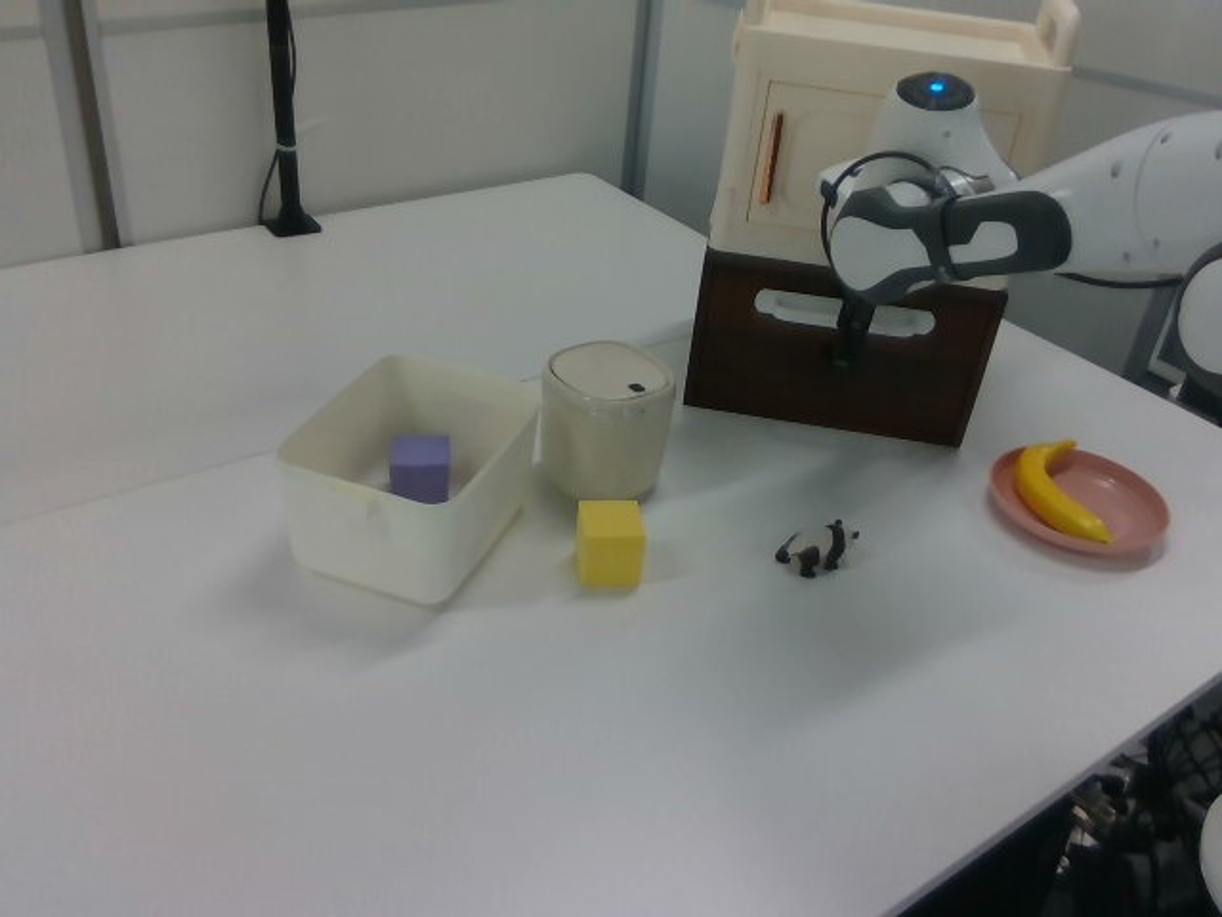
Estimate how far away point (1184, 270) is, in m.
0.80
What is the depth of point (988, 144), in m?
1.03
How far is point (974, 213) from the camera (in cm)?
89.0
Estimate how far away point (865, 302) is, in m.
1.22
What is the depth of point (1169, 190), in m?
0.77
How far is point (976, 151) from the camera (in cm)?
101.7
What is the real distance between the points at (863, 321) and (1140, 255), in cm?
40.2
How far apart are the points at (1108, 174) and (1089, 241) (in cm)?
4.8
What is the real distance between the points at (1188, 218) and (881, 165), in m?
0.36
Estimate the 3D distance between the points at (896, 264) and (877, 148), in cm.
15.4
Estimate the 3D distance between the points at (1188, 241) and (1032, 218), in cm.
11.3
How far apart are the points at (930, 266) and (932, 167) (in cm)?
14.9
